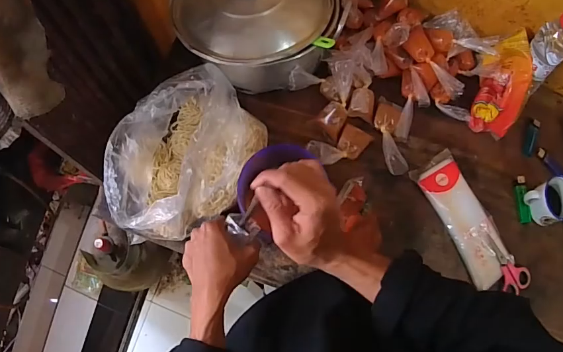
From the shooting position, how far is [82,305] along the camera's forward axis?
4.412 feet

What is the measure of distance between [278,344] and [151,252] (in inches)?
34.99

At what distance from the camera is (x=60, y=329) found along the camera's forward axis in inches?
52.20

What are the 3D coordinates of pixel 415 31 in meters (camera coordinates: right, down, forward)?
(0.234, -0.243, 0.638)

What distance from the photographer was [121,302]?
4.307ft

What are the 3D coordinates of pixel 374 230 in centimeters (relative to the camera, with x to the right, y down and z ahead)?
(13.6, 7.8, 57.8)

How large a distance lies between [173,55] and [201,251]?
0.654m

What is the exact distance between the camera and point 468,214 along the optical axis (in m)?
0.598

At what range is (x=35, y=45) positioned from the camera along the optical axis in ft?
1.328

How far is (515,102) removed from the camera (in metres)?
0.611

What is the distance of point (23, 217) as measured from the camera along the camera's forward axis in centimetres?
151.7

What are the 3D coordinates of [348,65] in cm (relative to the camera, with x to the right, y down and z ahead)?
(10.7, -17.3, 62.1)

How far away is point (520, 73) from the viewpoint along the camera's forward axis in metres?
0.596

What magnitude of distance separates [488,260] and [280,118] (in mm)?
421

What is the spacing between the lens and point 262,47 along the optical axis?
0.608m
